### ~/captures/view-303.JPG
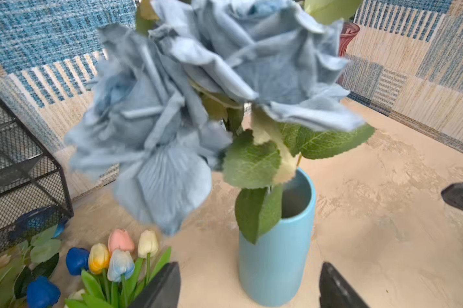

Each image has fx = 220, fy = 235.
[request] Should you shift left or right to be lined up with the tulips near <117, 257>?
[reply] Left.
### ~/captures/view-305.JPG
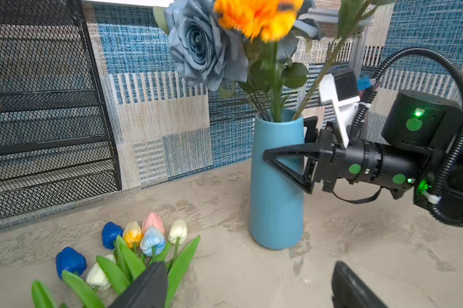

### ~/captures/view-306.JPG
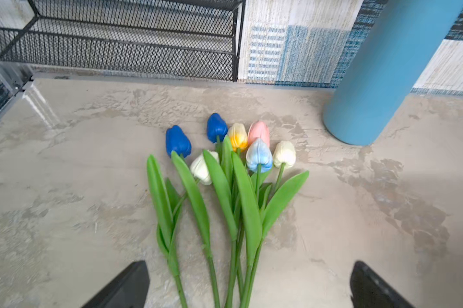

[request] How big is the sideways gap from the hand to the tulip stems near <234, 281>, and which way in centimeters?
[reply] 1.2 cm left.
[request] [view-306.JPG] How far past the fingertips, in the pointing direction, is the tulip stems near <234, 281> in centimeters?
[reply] Approximately 8.3 cm.
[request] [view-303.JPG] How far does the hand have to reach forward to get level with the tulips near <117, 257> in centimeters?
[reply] Approximately 17.5 cm.
